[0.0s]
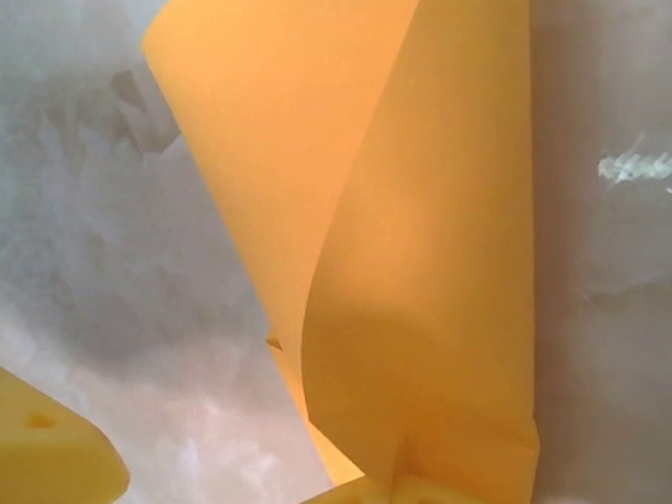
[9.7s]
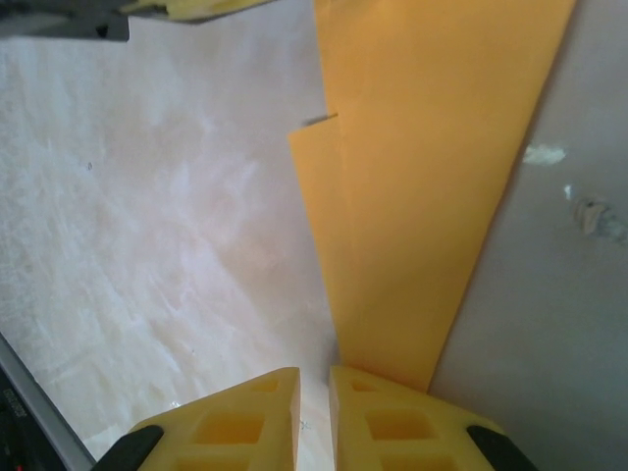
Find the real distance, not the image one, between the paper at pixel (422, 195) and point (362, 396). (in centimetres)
I'd say 4.0 cm.
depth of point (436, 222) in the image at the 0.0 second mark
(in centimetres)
Around 8.0 cm.
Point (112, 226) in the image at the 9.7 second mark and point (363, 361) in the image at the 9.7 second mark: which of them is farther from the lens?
Point (112, 226) in the image at the 9.7 second mark, by depth.
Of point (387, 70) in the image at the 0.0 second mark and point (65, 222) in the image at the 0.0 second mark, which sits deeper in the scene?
Looks like point (65, 222) in the image at the 0.0 second mark.
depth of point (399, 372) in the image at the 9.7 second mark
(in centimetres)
About 8.3 cm from the camera.
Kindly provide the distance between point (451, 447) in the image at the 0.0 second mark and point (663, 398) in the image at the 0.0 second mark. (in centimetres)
Somewhere around 3.2 cm.
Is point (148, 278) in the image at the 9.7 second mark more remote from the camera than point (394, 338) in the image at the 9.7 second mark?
Yep
